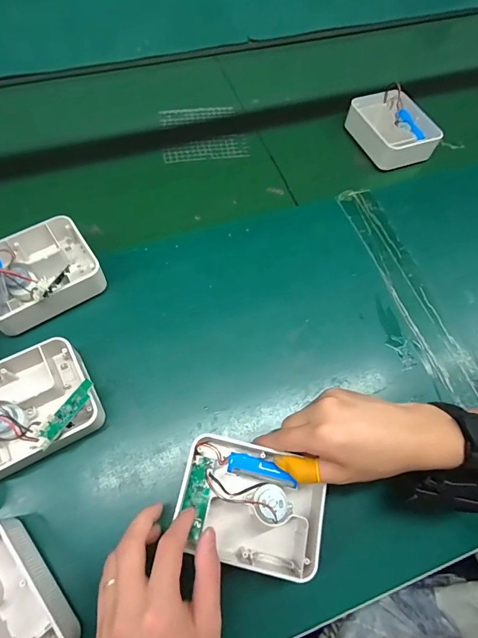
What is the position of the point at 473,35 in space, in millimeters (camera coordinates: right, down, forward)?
(575, -692, 927)

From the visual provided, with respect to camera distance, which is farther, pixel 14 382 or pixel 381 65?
pixel 381 65

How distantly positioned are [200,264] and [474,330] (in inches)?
13.72

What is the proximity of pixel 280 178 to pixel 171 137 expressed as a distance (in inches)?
7.43

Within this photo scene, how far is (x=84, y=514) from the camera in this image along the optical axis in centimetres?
33.9

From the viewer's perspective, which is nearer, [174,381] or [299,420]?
[299,420]

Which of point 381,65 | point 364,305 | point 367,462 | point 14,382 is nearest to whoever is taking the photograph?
point 367,462

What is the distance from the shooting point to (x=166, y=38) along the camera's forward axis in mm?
802

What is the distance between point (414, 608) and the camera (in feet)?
1.109

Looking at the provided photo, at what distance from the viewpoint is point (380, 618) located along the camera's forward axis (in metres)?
0.350

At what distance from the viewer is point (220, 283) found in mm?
452

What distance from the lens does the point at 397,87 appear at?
0.587 m

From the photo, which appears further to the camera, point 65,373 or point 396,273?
point 396,273

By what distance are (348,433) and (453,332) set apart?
9.60 inches

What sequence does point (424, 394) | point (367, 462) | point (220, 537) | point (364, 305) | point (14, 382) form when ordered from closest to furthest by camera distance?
point (367, 462), point (220, 537), point (14, 382), point (424, 394), point (364, 305)

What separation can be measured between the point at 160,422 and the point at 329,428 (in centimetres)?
18.1

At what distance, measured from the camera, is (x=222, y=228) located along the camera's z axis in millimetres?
493

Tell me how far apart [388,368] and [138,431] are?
0.291m

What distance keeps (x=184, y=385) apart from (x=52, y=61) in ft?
2.505

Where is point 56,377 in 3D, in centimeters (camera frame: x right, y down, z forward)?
(-19.5, 6.2, 37.7)

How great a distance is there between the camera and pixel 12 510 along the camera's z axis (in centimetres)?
33.0

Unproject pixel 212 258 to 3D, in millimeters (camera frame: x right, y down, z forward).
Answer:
(-35, -77, 465)

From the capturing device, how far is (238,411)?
15.37 inches
